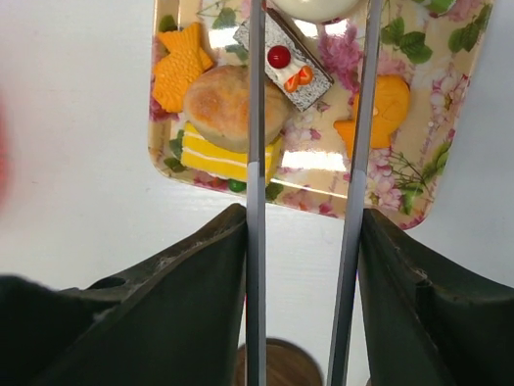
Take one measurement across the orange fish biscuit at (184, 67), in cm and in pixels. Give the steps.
Physical size ≈ 3.8 cm
Opposite edges: (154, 67), (210, 67)
Apparent size = 210 - 154 = 56 px
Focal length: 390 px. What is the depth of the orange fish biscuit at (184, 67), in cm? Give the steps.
Depth = focal length * physical size / apparent size = 390 * 3.8 / 56 = 26.5 cm
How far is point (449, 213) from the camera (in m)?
0.284
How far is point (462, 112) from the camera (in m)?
0.262
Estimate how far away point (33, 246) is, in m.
0.353
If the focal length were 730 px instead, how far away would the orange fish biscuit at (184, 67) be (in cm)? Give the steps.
Depth = focal length * physical size / apparent size = 730 * 3.8 / 56 = 49.5 cm
